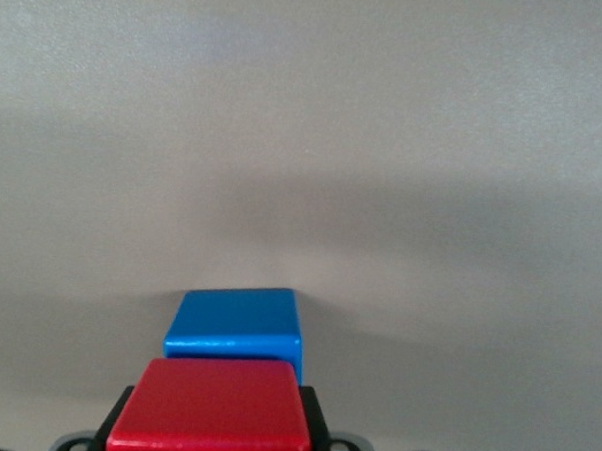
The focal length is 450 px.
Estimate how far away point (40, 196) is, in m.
0.19
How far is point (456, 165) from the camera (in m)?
0.18
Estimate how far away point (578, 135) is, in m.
0.18
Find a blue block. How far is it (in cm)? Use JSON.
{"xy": [220, 323], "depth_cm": 16.7}
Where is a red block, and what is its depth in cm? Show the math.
Location: (209, 442)
Edge pixels: (107, 441), (309, 441)
Size in pixels = 309 - 107 = 202 px
True size ≈ 5.1 cm
Depth = focal length × true size / size in pixels = 450 × 5.1 / 202 = 11.4 cm
